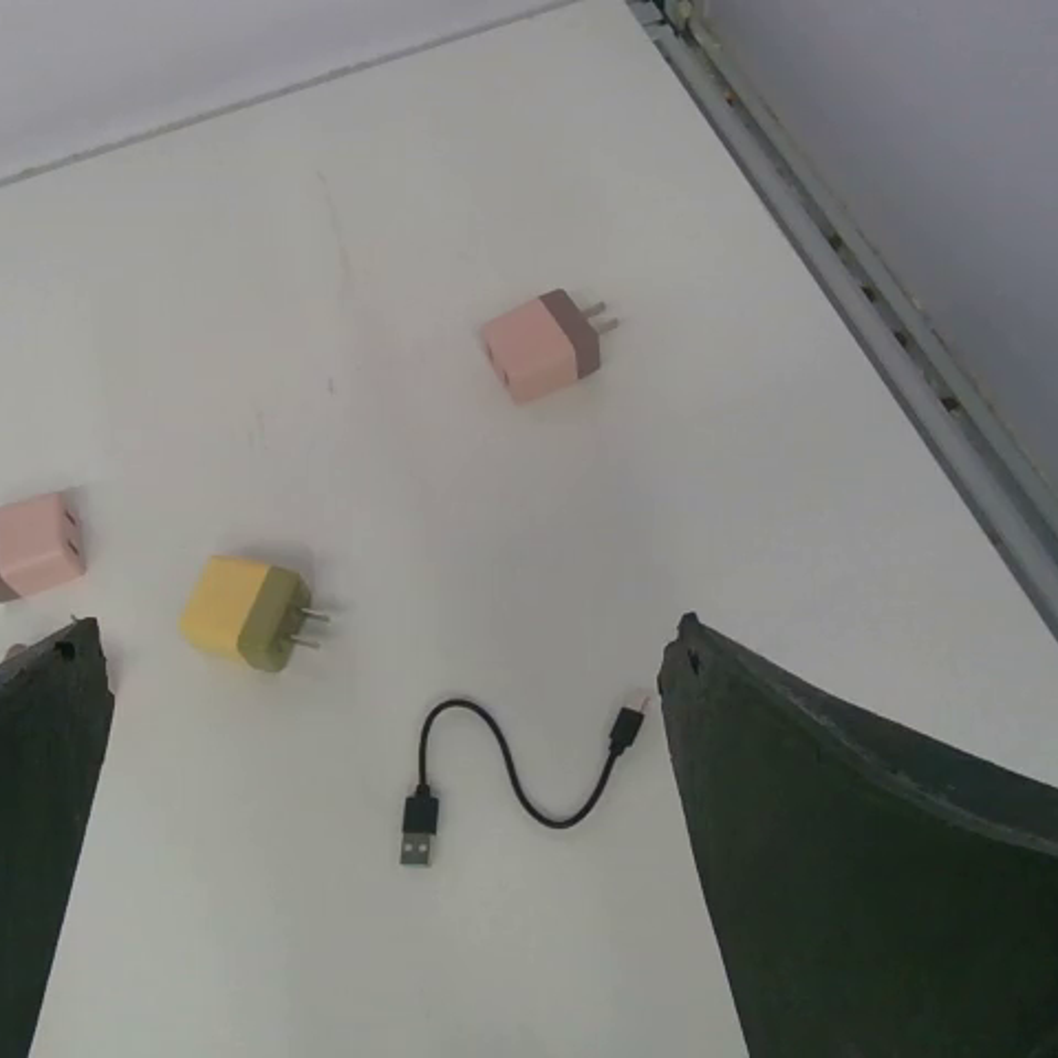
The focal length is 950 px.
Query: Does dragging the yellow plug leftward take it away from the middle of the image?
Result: yes
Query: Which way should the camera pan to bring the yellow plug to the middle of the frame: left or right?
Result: left
